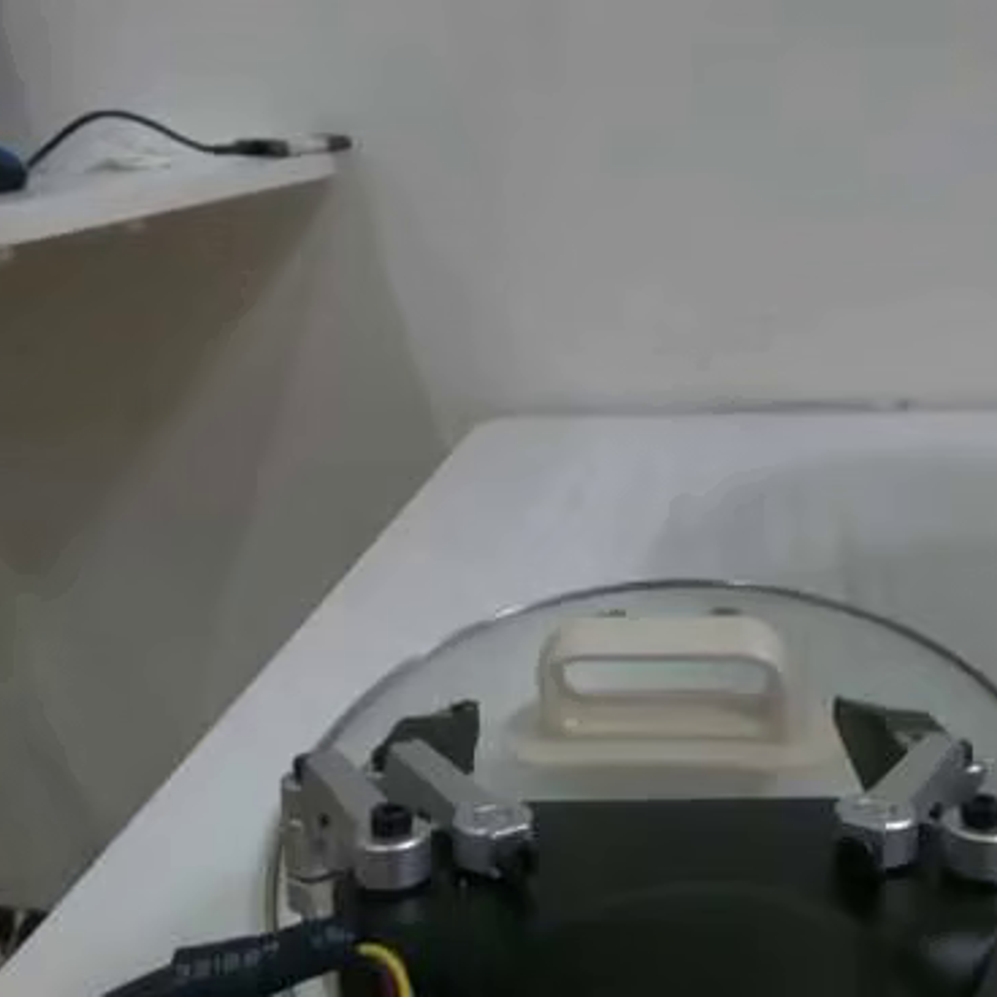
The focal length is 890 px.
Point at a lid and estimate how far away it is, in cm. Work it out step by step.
Location: (830, 651)
Edge pixels: (372, 689), (995, 689)
Span in pixels = 995 - 372 = 623 px
Physical span ~ 26.7 cm
Depth = focal length * physical span / span in pixels = 890 * 26.7 / 623 = 38.1 cm
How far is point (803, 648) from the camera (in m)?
0.398
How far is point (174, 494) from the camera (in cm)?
81.2
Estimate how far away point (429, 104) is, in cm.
64.3
